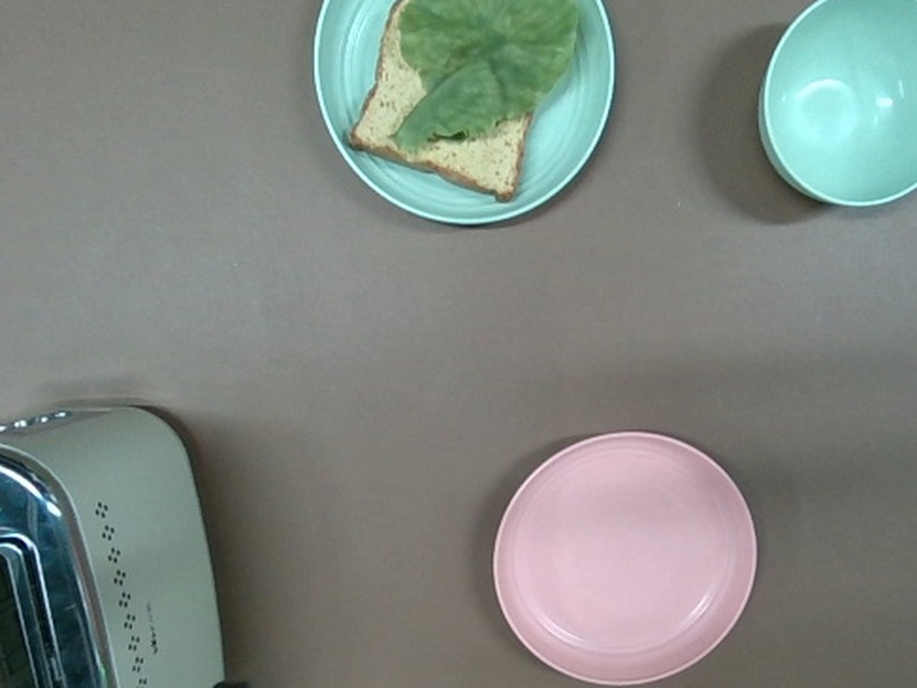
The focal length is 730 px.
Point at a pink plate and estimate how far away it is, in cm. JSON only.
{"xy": [626, 553], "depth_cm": 56.4}
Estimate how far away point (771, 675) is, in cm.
59.4
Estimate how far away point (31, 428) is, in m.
0.42
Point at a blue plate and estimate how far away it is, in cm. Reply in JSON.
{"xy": [571, 119], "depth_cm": 50.0}
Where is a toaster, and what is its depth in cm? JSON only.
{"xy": [64, 604], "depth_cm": 37.5}
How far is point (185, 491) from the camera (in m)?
0.51
